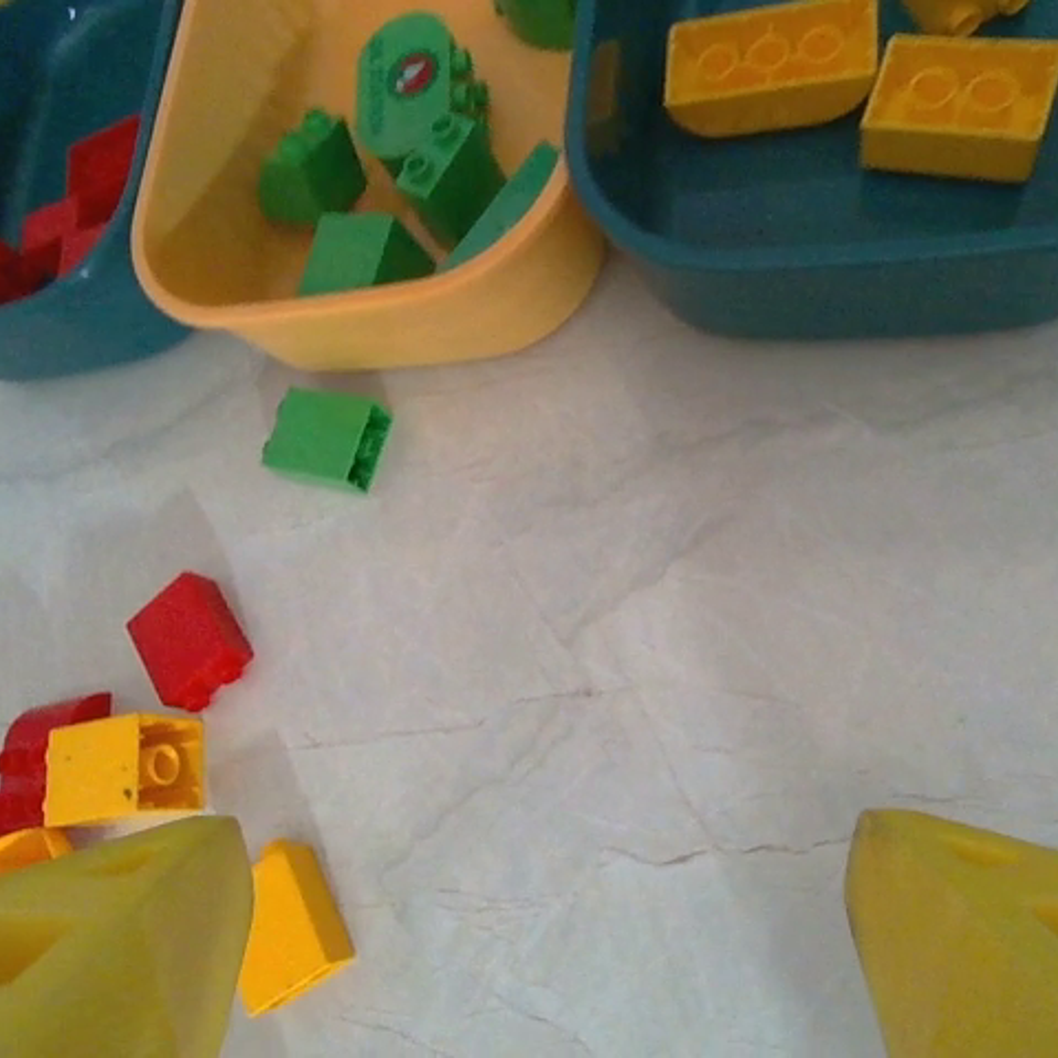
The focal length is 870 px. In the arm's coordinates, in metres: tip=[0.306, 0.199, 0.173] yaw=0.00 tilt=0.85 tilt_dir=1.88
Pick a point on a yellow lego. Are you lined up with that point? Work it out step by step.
Yellow lego: pixel (962, 109)
Spot straight below the gripper: (739, 845)
Gap right in the image: about 0.084 m
Gap up in the image: about 0.200 m
Image right, in the arm's axes = (cos(yaw), sin(yaw)) = (cos(0.00), sin(0.00)) = (1.000, 0.000)
Image up, in the arm's axes = (-sin(yaw), cos(yaw)) = (0.000, 1.000)
Move = gap right * image right + gap up * image up = 0.084 * (1.000, 0.000) + 0.200 * (0.000, 1.000) = (0.084, 0.200) m
New position = tip + move = (0.306, 0.199) + (0.084, 0.200) = (0.390, 0.399) m
Length of the move = sqrt(0.084^2 + 0.200^2) = 0.217 m
Lined up (within 0.02 m)? 0.217 >= 0.02, so no
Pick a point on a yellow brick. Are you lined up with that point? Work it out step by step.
Yellow brick: pixel (137, 761)
Spot straight below the gripper: (739, 845)
Gap right in the image: about -0.184 m
Gap up in the image: about 0.026 m
Image right, in the arm's axes = (cos(yaw), sin(yaw)) = (cos(0.00), sin(0.00)) = (1.000, 0.000)
Image up, in the arm's axes = (-sin(yaw), cos(yaw)) = (0.000, 1.000)
Move = gap right * image right + gap up * image up = -0.184 * (1.000, 0.000) + 0.026 * (0.000, 1.000) = (-0.184, 0.026) m
New position = tip + move = (0.306, 0.199) + (-0.184, 0.026) = (0.122, 0.225) m
Length of the move = sqrt((-0.184)^2 + 0.026^2) = 0.186 m
Lined up (within 0.02 m)? 0.186 >= 0.02, so no
